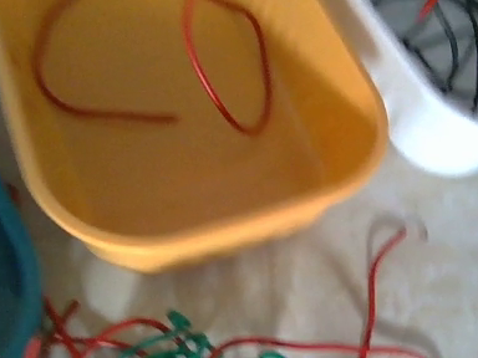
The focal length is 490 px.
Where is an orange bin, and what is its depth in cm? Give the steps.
Position in the image: (157, 197)
Edge pixels: (5, 107), (334, 28)
Size in pixels = √((334 − 5)² + (107 − 28)²) = 338 px
Real size ≈ 16.3 cm
Depth = focal length × real size / size in pixels = 490 × 16.3 / 338 = 23.6 cm
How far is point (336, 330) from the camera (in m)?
0.252
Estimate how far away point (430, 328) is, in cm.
26.2
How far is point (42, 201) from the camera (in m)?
0.182
